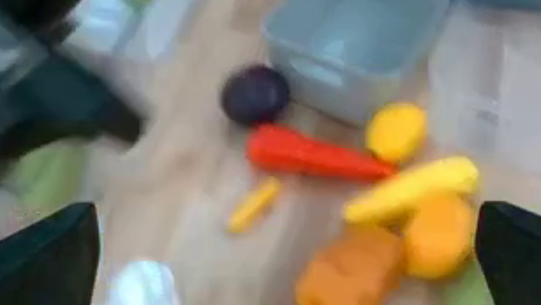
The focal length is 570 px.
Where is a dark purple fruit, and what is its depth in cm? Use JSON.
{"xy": [256, 90], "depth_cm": 53.1}
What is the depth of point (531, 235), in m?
0.09
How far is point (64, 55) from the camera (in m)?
0.23
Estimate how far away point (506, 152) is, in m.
0.53
